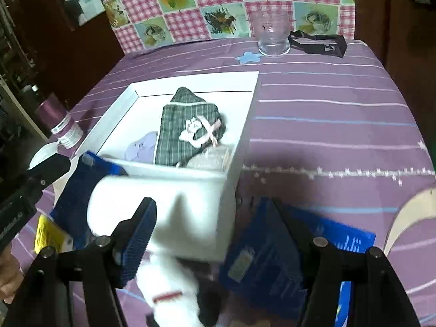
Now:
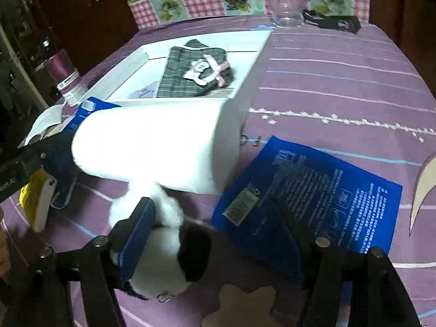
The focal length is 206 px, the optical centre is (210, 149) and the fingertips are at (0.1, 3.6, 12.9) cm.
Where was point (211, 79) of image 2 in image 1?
[205, 140]
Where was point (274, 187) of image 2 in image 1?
[265, 247]
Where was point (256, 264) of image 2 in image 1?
[255, 305]
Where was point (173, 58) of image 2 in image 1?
[166, 118]
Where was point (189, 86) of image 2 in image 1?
[185, 147]
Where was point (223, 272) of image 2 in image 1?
[231, 312]
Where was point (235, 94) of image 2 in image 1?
[228, 169]
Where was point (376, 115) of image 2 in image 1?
[359, 162]
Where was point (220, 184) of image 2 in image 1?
[223, 253]
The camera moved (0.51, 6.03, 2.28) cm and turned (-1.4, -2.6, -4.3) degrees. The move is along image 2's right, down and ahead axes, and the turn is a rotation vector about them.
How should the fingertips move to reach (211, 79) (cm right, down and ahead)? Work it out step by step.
In image 1: (205, 140)
Lens distortion: small
With the camera's turn undone = (205, 140) rotated by (1.4, 2.6, 4.3) degrees = (215, 135)
Shift in y = 135 - 79 = 56 px
Pixels from centre = 135 - 149 = -14 px
Depth = (focal length * move down - pixels from centre * move ahead) / shift = (206 * 6.03 - (-14) * 2.28) / 56 = (1242.18 - (-31.92)) / 56 = 1274.1 / 56 = 22.8 cm
Right of the camera ≈ 0.1 cm
Down from the camera ≈ -7.9 cm
Offset = (right, down, depth) - fingertips = (0.1, -7.9, 22.8) - (0.1, 3.6, 12.9) = (0.0, -11.5, 9.9) cm
Between the fingers? no
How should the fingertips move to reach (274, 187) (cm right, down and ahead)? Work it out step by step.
In image 1: (265, 247)
Lens distortion: too large to triangulate
Estimated depth ≈ 14.3 cm
Right of the camera ≈ 4.6 cm
Down from the camera ≈ 2.8 cm
Offset = (right, down, depth) - fingertips = (4.6, 2.8, 14.3) - (0.1, 3.6, 12.9) = (4.5, -0.8, 1.4) cm
Between the fingers? no
